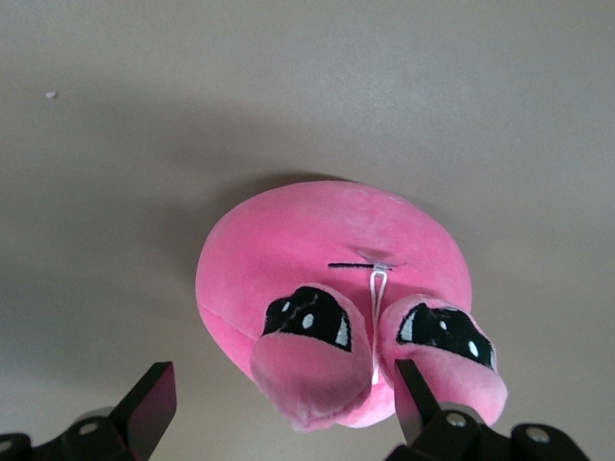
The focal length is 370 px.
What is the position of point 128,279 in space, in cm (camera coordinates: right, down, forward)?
(-15.8, 4.2, 32.2)

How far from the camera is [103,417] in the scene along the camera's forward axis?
0.110 m

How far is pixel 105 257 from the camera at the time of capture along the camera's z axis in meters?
0.315

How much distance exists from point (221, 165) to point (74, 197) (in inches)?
4.82

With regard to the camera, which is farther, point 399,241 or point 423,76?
point 423,76

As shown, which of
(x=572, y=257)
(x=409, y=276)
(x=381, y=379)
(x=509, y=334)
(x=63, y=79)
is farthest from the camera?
(x=509, y=334)

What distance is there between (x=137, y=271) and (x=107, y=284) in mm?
31

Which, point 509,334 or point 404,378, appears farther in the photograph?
point 509,334

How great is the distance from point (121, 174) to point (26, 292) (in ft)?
0.469

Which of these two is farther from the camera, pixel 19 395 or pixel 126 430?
pixel 19 395

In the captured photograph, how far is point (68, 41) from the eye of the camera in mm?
261

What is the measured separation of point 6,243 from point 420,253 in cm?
33.1

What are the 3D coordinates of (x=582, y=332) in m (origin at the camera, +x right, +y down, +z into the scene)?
(0.264, 0.097, 0.355)

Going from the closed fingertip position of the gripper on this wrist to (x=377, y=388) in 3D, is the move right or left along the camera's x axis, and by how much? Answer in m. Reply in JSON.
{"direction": "right", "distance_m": 0.041}

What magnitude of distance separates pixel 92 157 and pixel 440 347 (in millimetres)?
281

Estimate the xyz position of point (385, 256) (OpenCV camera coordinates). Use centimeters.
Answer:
(3.9, 1.3, 19.3)

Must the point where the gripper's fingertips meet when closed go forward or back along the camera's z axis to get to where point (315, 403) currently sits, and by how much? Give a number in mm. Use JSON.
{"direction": "back", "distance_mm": 34}

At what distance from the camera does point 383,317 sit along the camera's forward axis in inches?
6.50

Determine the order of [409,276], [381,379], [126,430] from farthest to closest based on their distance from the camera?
[409,276], [381,379], [126,430]

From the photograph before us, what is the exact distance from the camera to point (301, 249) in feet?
0.629

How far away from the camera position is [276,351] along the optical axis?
0.465 ft

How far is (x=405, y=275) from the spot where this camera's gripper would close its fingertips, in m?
0.074

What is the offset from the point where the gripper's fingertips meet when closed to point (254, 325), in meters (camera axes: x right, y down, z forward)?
(-0.017, -0.013, 0.022)

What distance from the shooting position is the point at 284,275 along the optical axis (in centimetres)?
18.5

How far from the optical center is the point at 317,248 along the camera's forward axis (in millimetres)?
191

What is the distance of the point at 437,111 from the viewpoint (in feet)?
0.935

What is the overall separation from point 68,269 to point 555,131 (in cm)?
41.9
